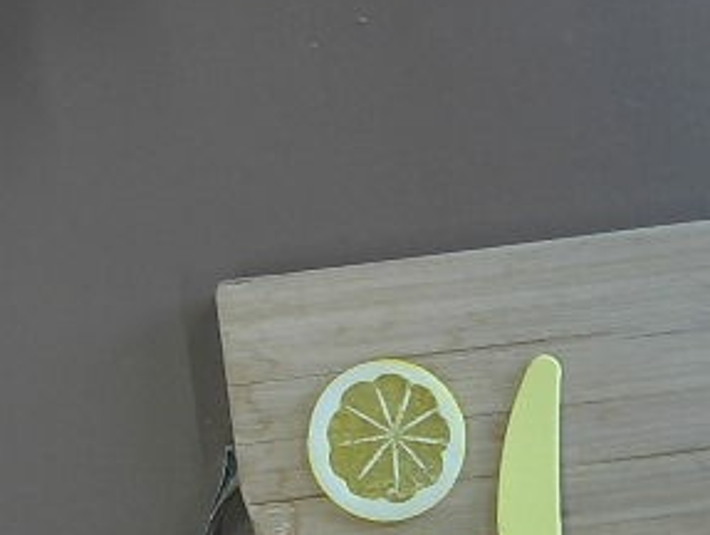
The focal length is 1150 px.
Operator: How far does the camera sit from the spot at pixel (251,130)? A rough figure will do.
Robot: 18 inches
Operator: How far is the spot at pixel (115,506) from where the picture was taken? A rough figure will do.
Robot: 17 inches
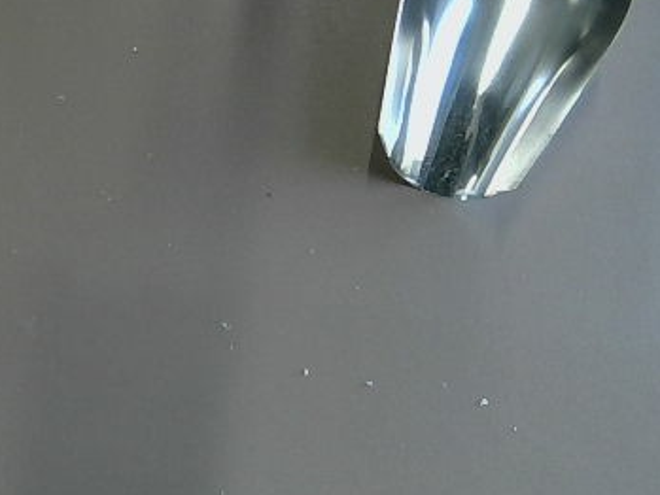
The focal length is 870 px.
Operator: How far does the camera sit from the spot at pixel (197,186)? A rough figure will do.
Robot: 16 inches
Operator: How far is the spot at pixel (121,4) from where the picture was taken? A rough figure will do.
Robot: 17 inches
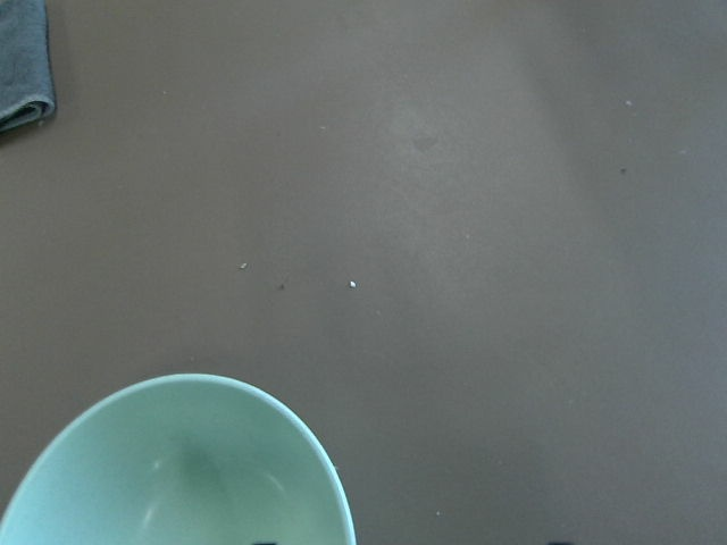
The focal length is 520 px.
Operator: How far does the camera sit from the spot at pixel (317,31)? A rough figure will do.
Robot: 15 inches
Operator: How far is the spot at pixel (10,236) from where the picture was taken? A rough figure will do.
Robot: 14 inches
